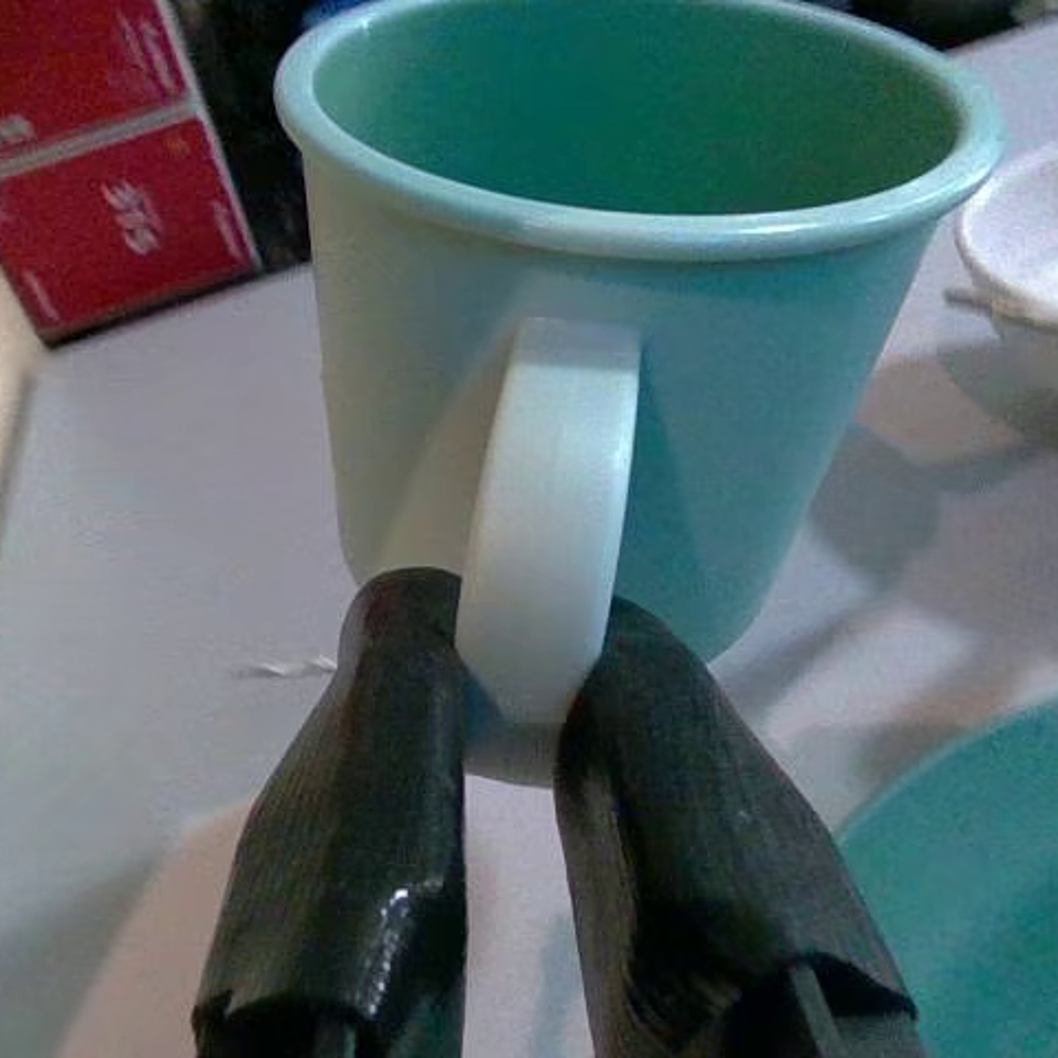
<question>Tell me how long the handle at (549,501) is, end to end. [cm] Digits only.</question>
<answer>3.8</answer>
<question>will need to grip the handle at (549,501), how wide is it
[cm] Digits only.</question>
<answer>1.3</answer>
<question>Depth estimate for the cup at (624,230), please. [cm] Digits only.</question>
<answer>7.9</answer>
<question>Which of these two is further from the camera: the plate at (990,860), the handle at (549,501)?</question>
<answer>plate</answer>
